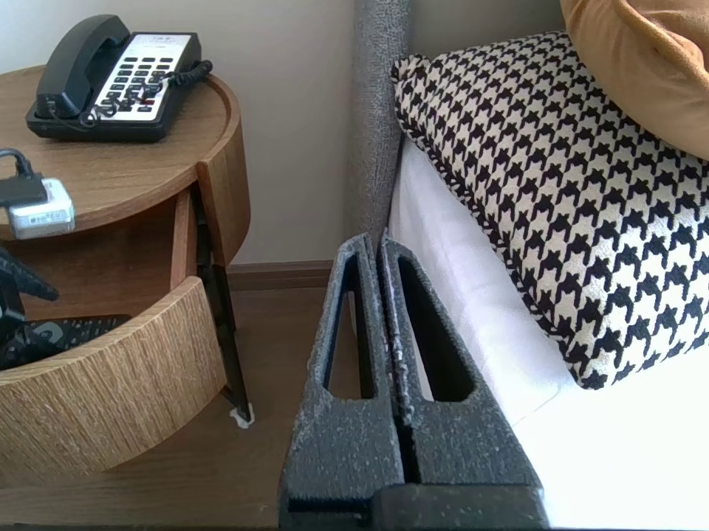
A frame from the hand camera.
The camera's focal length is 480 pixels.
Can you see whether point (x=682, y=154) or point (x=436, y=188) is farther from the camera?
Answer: point (x=436, y=188)
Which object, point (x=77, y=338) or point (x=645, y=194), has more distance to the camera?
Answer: point (x=77, y=338)
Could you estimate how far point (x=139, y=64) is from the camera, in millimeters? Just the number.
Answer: 556
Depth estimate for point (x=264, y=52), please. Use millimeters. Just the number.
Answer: 769
